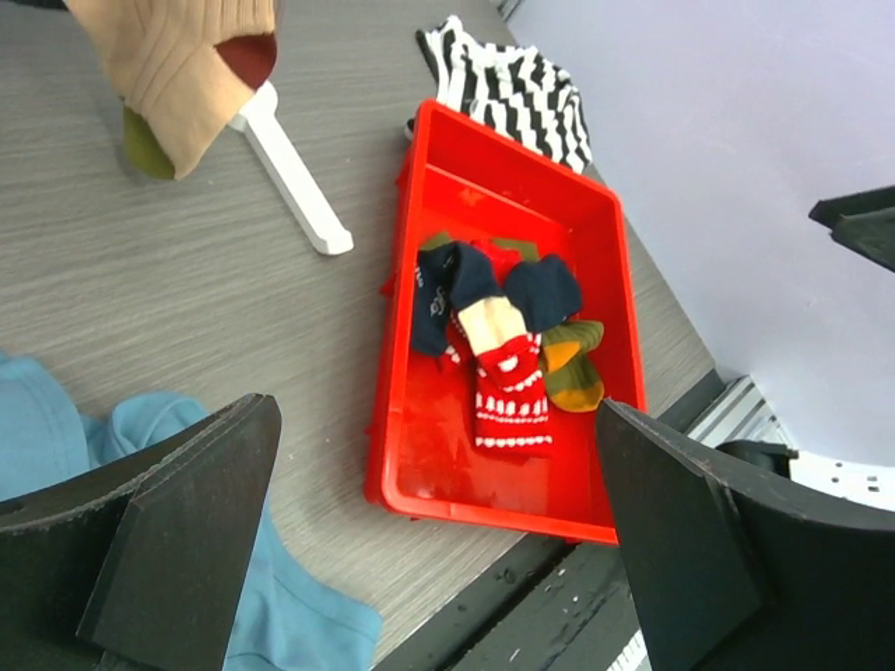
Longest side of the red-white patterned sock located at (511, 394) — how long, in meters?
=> 0.113 m
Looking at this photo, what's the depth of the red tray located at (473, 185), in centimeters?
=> 68.6 cm
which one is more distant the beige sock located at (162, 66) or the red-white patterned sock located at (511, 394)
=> The red-white patterned sock
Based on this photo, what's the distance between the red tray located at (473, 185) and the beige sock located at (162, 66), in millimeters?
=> 384 mm
